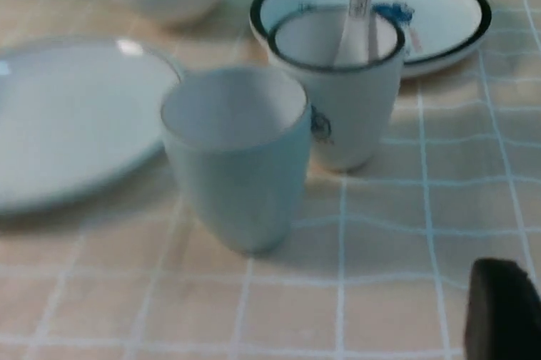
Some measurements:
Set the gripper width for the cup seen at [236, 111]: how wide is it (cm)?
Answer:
about 6.5 cm
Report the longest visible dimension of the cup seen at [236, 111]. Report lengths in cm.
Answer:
about 9.8 cm
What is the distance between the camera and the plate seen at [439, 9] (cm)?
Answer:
about 54.5 cm
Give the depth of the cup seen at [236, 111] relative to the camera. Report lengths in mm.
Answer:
about 347 mm
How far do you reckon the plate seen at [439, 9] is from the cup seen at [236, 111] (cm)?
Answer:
about 26.1 cm
